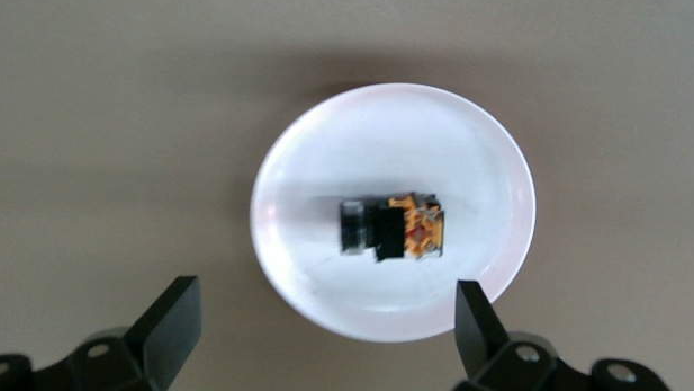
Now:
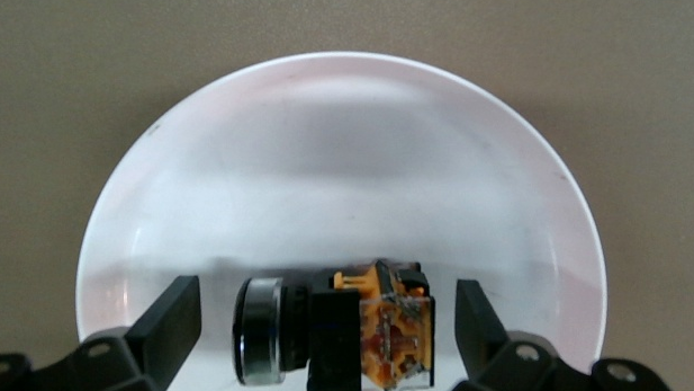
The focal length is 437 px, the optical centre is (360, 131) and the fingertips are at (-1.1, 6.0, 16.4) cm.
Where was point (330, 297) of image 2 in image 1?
[388, 211]
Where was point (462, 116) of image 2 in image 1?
[460, 114]
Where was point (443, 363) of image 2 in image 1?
[447, 248]
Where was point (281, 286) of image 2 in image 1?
[362, 206]
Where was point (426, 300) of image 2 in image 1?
[439, 212]
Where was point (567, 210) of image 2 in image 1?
[517, 166]
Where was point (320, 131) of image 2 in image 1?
[379, 122]
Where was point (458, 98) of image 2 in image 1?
[458, 106]
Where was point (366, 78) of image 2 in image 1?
[406, 95]
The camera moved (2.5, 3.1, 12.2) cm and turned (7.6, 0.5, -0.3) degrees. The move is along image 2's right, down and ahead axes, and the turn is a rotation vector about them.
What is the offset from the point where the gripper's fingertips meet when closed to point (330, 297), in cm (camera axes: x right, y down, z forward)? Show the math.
Same point in image 1: (388, 211)
Lens distortion: small
With the camera's turn undone = (388, 211) rotated by (-7.6, -0.5, 0.3) degrees = (384, 273)
Shift in x = 384 - 330 = 54 px
Pixels from centre = 384 - 360 = 24 px
Depth = (focal length * move right - pixels from centre * move ahead) / shift = (437 * 2.5 - 24 * 12.2) / 54 = (1092.5 - 292.8) / 54 = 799.7 / 54 = 14.8 cm
Right of the camera = (x - centre x) * depth / focal length = (330 - 360) * 14.8 / 437 = -1.0 cm
Down from the camera = (y - centre y) * depth / focal length = (297 - 131) * 14.8 / 437 = 5.6 cm
From the fingertips = (right, down, depth) - fingertips = (-1.0, 5.6, 14.8) - (-1.1, 6.0, 16.4) = (0.1, -0.4, -1.6) cm
Would closing now pinch that exact spot? yes
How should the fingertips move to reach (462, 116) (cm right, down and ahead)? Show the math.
Same point in image 1: (460, 114)
Lens distortion: small
With the camera's turn undone = (460, 114) rotated by (-7.6, -0.5, 0.3) degrees = (456, 173)
Shift in y = 173 - 116 = 57 px
Pixels from centre = 173 - 131 = 42 px
Depth = (focal length * move down - pixels from centre * move ahead) / shift = (437 * 3.1 - 42 * 12.2) / 57 = (1354.7 - 512.4) / 57 = 842.3 / 57 = 14.8 cm
Right of the camera = (x - centre x) * depth / focal length = (462 - 360) * 14.8 / 437 = 3.5 cm
Down from the camera = (y - centre y) * depth / focal length = (116 - 131) * 14.8 / 437 = -0.5 cm
From the fingertips = (right, down, depth) - fingertips = (3.5, -0.5, 14.8) - (-1.1, 6.0, 16.4) = (4.6, -6.5, -1.6) cm
Would closing now pinch that exact spot? no
